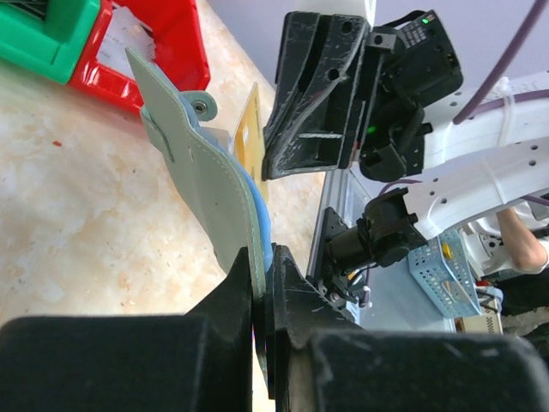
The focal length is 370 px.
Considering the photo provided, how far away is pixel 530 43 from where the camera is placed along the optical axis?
63.5cm

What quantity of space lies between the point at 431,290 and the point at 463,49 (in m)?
0.53

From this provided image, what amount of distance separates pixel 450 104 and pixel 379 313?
41.1cm

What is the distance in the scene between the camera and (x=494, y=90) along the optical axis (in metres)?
0.36

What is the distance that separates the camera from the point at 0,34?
25.7cm

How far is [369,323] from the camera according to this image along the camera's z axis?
609 mm

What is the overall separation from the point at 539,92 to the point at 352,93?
22.1 centimetres

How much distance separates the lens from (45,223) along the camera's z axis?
0.27 meters

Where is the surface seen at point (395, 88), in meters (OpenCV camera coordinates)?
(0.104, -0.101, 0.320)

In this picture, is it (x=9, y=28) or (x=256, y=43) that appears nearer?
(x=9, y=28)

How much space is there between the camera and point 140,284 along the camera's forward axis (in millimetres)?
307

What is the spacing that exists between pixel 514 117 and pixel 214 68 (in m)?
0.41

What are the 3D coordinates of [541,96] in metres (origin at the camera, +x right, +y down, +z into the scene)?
(0.250, -0.103, 0.349)

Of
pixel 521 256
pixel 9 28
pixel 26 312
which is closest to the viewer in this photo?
pixel 26 312

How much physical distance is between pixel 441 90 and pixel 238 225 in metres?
0.27

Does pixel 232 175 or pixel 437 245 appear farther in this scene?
pixel 437 245

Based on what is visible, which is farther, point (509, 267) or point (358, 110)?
point (509, 267)

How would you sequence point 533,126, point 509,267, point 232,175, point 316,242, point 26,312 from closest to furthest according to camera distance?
1. point 232,175
2. point 26,312
3. point 533,126
4. point 316,242
5. point 509,267

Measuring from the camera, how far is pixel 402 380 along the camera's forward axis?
34 mm

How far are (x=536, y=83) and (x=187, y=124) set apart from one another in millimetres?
362

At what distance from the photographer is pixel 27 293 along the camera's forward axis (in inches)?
9.34

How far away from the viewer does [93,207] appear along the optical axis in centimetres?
30.2

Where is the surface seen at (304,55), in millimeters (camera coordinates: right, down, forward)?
(20, -100, 246)
